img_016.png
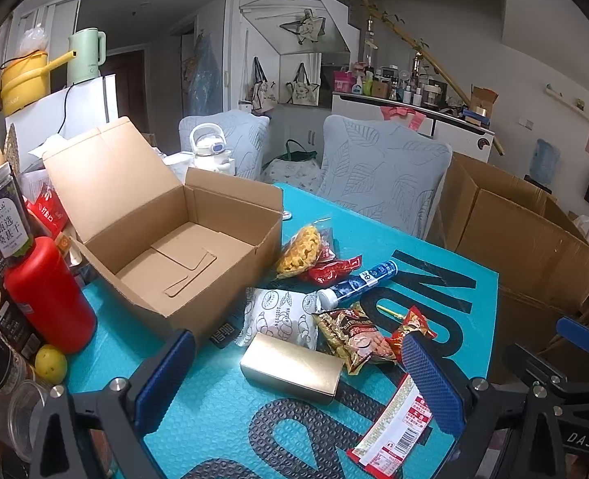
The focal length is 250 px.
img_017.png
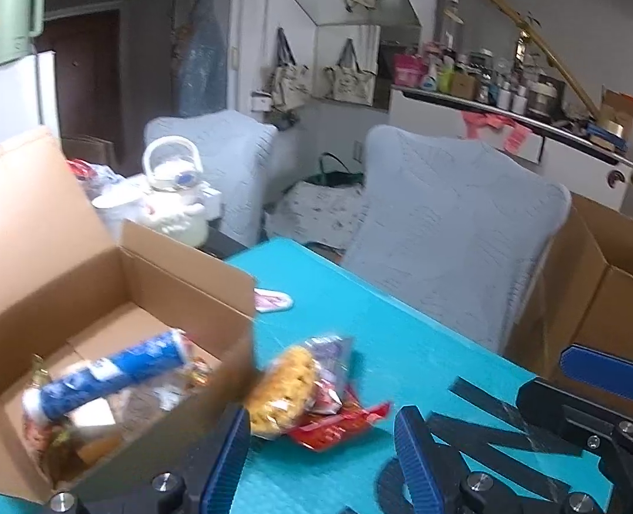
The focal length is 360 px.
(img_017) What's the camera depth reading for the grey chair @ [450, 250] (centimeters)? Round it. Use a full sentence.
The camera is separated from the grey chair @ [450, 250] by 69 centimetres.

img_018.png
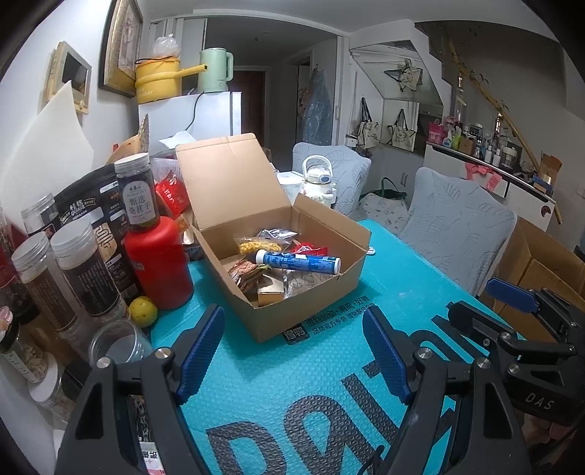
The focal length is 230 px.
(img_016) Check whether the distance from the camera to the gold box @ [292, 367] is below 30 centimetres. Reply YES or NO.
YES

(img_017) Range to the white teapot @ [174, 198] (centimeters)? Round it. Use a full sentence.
The camera sees the white teapot @ [174, 198] at a depth of 54 centimetres.

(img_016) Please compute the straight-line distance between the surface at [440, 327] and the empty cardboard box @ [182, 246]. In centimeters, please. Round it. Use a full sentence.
In the real scene, the surface at [440, 327] and the empty cardboard box @ [182, 246] are separated by 46 centimetres, point to point.

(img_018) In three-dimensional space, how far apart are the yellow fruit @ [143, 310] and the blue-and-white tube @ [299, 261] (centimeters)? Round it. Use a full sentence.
Between the yellow fruit @ [143, 310] and the blue-and-white tube @ [299, 261], the distance is 28 centimetres.

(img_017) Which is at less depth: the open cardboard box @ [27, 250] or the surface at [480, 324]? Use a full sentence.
Out of the open cardboard box @ [27, 250] and the surface at [480, 324], closest to the camera is the open cardboard box @ [27, 250].

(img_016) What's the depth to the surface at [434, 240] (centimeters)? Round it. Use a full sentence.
Relative to the camera, the surface at [434, 240] sits at a depth of 100 centimetres.

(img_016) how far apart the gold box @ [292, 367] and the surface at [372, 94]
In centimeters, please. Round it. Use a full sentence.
The Euclidean distance from the gold box @ [292, 367] to the surface at [372, 94] measures 182 centimetres.

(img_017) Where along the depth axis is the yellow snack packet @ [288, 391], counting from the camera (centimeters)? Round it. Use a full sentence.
Seen from the camera, the yellow snack packet @ [288, 391] lies at a depth of 26 centimetres.

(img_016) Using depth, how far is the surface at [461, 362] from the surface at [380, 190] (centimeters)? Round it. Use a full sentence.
As the crow flies, the surface at [461, 362] to the surface at [380, 190] is 61 centimetres.

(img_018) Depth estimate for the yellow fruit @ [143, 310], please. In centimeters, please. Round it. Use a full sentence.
The yellow fruit @ [143, 310] lies at roughly 31 centimetres from the camera.

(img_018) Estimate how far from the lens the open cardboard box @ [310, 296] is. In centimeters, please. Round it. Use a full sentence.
The distance between the lens and the open cardboard box @ [310, 296] is 33 centimetres.

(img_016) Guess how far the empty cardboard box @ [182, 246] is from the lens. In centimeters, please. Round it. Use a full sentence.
The depth of the empty cardboard box @ [182, 246] is 43 centimetres.

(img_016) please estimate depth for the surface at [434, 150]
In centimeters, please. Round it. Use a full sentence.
The surface at [434, 150] sits 65 centimetres from the camera.

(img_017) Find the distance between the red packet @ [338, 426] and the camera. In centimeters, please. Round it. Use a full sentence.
The image puts the red packet @ [338, 426] at a depth of 27 centimetres.

